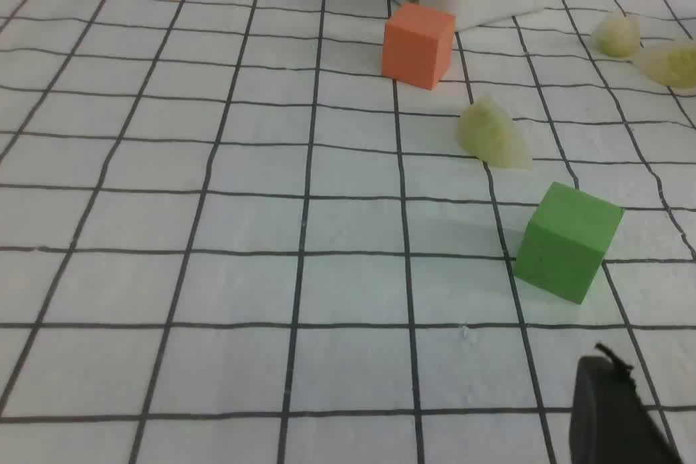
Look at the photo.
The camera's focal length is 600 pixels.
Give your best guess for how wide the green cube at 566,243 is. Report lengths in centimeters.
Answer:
around 3.4 centimeters
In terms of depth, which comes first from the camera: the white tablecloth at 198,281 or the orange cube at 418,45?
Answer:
the white tablecloth
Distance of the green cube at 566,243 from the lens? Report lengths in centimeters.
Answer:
around 25.4 centimeters
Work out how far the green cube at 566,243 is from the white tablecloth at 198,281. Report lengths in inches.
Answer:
around 6.1 inches
